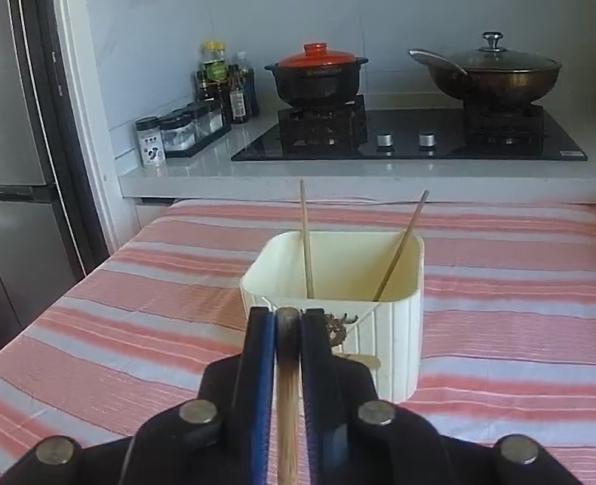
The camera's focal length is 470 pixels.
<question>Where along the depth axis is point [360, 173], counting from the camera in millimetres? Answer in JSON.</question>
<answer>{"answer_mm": 840}</answer>
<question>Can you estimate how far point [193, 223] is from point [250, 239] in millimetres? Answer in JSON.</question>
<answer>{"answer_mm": 146}</answer>
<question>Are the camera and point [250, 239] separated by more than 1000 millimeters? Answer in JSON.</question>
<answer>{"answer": false}</answer>
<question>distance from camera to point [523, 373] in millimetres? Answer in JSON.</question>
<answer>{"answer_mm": 426}</answer>
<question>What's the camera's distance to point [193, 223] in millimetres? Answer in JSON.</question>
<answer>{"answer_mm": 857}</answer>
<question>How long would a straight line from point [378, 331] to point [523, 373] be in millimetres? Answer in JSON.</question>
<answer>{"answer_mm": 180}</answer>
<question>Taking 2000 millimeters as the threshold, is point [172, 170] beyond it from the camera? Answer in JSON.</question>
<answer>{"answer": false}</answer>
